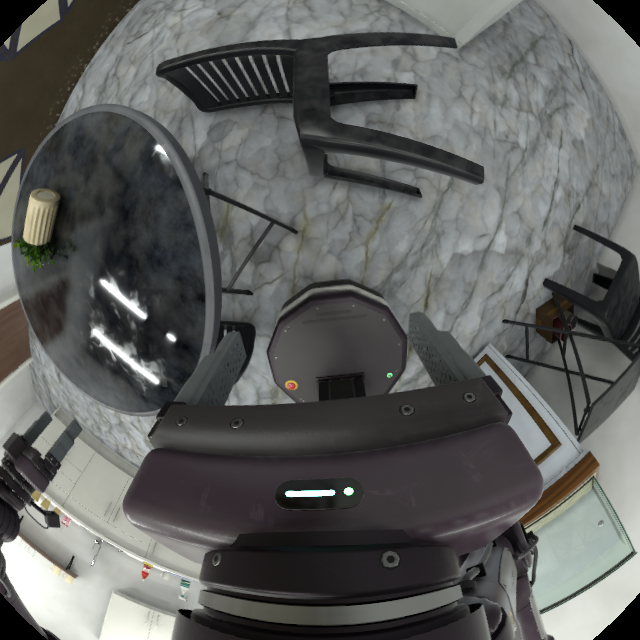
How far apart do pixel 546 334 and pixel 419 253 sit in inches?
37.06

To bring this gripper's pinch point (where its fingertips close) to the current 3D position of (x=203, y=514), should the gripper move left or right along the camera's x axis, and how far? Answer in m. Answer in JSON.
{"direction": "left", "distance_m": 0.029}

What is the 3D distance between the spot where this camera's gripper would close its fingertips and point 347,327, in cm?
67.5

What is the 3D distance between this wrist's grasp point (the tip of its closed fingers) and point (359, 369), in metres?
0.77

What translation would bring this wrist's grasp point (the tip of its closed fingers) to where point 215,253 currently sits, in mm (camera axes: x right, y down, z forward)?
(-130, -91, 119)

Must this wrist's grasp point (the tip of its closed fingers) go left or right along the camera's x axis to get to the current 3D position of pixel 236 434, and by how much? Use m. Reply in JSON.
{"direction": "left", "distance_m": 0.027}

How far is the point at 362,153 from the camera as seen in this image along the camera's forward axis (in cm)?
47.9

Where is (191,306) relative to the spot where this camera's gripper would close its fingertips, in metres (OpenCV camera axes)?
(-0.169, -0.028, 0.134)

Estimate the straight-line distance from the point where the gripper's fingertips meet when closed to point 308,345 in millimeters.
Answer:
704

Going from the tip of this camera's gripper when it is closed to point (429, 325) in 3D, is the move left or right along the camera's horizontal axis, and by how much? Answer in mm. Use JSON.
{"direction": "right", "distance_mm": 60}

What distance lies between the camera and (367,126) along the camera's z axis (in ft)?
2.51

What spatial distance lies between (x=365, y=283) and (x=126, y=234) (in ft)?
2.96

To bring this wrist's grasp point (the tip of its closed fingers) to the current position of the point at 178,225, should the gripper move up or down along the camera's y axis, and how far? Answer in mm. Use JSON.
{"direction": "up", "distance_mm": 122}

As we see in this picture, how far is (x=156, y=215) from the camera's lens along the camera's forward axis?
0.810 feet

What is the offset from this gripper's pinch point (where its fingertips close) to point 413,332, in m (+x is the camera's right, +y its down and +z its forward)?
(0.054, -0.003, -0.015)

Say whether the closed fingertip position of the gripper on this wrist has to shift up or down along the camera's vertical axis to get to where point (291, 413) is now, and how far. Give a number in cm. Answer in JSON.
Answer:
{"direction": "down", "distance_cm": 1.8}

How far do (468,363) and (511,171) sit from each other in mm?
1282

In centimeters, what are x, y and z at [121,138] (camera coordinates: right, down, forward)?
(-26.0, -23.8, 19.7)

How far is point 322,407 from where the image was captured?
0.239 ft

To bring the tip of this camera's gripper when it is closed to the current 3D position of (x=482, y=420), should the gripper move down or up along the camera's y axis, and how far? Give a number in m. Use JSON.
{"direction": "down", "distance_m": 0.018}
